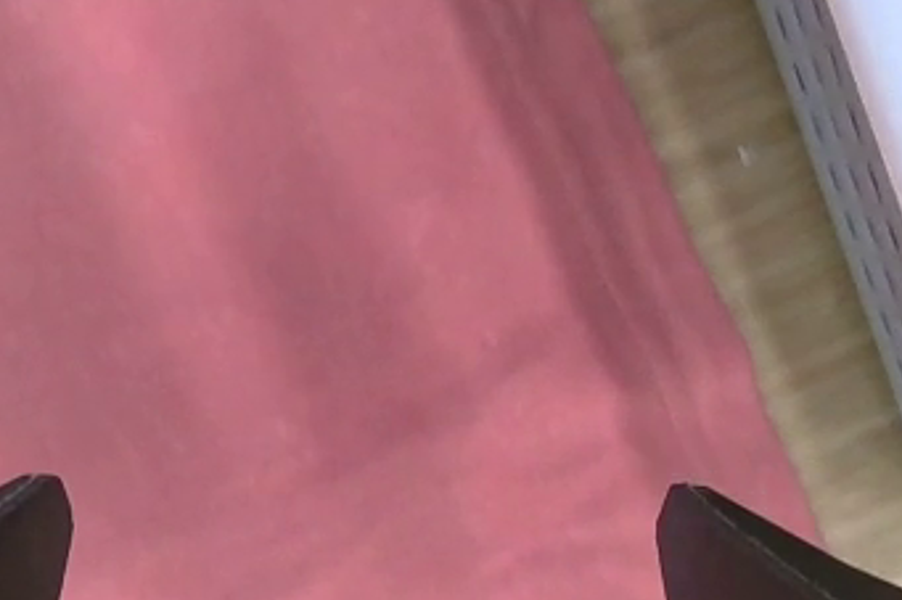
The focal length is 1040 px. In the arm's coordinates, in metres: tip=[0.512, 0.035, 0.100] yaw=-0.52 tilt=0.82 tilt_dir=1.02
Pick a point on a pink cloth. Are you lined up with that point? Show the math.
Pink cloth: pixel (249, 218)
Spot straight below the gripper: (350, 447)
Error right in the picture ≈ -0.022 m
Error up in the picture ≈ 0.049 m
Picture right, in the arm's axes = (cos(yaw), sin(yaw)) = (cos(-0.52), sin(-0.52)) = (0.868, -0.497)
Picture up, in the arm's axes = (-sin(yaw), cos(yaw)) = (0.497, 0.868)
Move = error right × picture right + error up × picture up = -0.022 × (0.868, -0.497) + 0.049 × (0.497, 0.868) = (0.005, 0.053) m
Target = tip + move = (0.512, 0.035) + (0.005, 0.053) = (0.517, 0.088) m
Distance to move = √(0.005² + 0.053²) = 0.053 m
Lined up (within 0.02 m)? 0.053 ≥ 0.02, so no
